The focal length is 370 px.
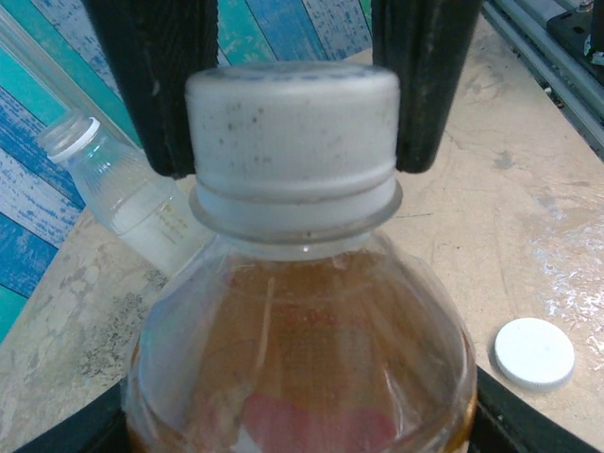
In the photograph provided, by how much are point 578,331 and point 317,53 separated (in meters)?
0.578

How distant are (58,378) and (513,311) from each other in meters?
0.445

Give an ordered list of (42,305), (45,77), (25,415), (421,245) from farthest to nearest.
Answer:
(45,77), (42,305), (25,415), (421,245)

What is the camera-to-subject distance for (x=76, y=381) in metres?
0.379

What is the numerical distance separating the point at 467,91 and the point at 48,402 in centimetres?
55.2

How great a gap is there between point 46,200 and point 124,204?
48.0cm

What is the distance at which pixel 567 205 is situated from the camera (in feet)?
0.868

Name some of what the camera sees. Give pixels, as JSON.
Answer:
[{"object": "amber bottle", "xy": [302, 349]}, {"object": "clear bottle", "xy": [132, 198]}]

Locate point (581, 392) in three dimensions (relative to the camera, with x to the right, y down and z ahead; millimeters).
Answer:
(148, 88, 195)

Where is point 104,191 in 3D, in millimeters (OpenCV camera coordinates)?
(-141, -25, 259)

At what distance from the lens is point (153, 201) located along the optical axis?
0.276 metres

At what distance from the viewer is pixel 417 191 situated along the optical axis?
1.108ft

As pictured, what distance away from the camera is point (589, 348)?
0.674 feet

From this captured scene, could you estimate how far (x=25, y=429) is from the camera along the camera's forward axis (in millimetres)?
367

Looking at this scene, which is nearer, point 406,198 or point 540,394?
point 540,394

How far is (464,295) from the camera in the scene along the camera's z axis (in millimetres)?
256

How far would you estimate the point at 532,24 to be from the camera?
42.4 cm

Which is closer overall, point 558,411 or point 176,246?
point 558,411
